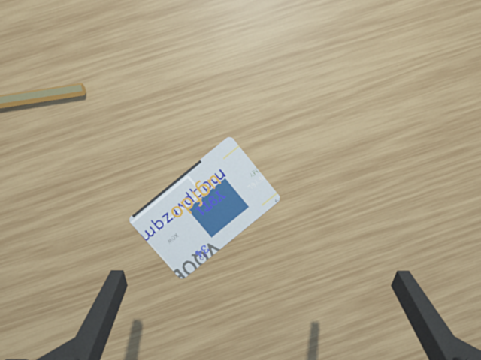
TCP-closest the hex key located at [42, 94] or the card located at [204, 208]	card
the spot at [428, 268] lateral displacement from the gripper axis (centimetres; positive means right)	+12.5
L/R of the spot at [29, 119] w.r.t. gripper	left
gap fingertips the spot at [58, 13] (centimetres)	19.4
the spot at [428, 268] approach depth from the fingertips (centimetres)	6.5
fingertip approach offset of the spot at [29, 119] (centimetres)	9.9
